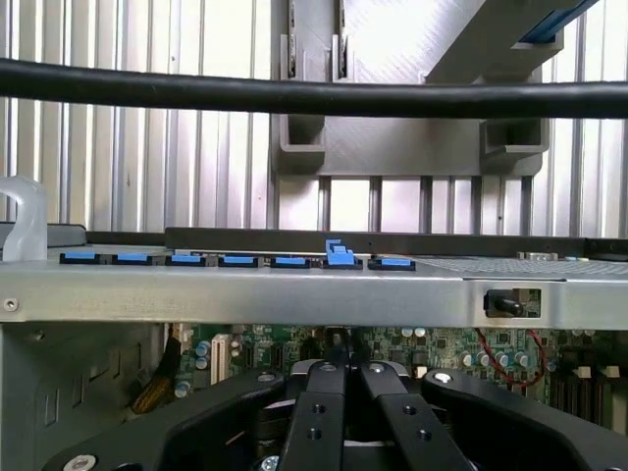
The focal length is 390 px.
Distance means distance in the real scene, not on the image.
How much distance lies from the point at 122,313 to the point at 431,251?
0.216 meters

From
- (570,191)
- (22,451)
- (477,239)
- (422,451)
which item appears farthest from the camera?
(570,191)

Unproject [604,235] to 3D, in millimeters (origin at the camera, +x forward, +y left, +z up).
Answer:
(304, -232, 3)

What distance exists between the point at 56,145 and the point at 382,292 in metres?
0.293

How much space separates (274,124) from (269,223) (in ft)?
0.247

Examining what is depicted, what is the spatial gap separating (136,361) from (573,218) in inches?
13.21

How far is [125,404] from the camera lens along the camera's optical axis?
0.728ft

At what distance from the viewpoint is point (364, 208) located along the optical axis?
299mm

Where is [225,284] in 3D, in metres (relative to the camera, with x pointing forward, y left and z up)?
(0.126, 0.029, -0.014)

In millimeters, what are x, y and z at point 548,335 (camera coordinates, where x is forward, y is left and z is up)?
(282, -173, -70)

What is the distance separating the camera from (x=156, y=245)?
28.8 cm

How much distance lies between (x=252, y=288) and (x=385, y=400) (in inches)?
2.15

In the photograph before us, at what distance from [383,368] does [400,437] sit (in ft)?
0.133

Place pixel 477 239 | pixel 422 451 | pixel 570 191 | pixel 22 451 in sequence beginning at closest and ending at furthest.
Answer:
pixel 422 451 < pixel 22 451 < pixel 477 239 < pixel 570 191

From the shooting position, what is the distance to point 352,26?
29.3 cm

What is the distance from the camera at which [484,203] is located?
0.302 metres

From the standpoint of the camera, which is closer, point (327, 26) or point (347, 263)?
point (347, 263)

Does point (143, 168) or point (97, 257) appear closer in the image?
point (97, 257)

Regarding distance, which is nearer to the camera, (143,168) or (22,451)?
(22,451)

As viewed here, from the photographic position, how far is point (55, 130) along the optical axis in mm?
296

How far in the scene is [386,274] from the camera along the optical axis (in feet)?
0.435

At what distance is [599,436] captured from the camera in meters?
0.078

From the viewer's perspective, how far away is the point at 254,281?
126 mm
